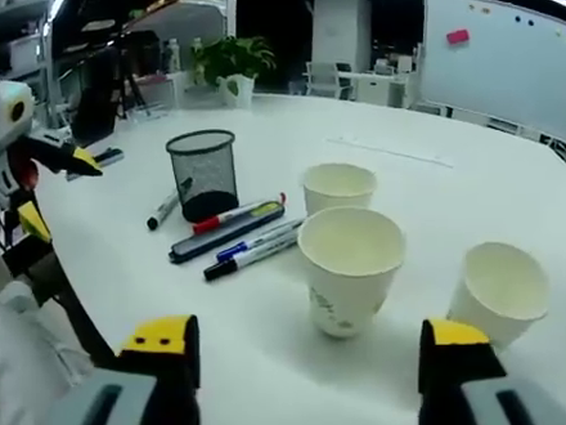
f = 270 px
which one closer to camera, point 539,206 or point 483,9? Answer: point 539,206
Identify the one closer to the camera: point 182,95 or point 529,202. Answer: point 529,202
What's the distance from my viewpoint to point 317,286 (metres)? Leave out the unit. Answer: 0.166
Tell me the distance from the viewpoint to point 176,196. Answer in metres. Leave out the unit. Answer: 0.381
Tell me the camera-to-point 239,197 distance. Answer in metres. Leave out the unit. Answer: 0.396
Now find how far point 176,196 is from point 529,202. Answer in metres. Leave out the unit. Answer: 0.599
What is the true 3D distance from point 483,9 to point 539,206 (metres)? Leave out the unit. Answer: 1.066
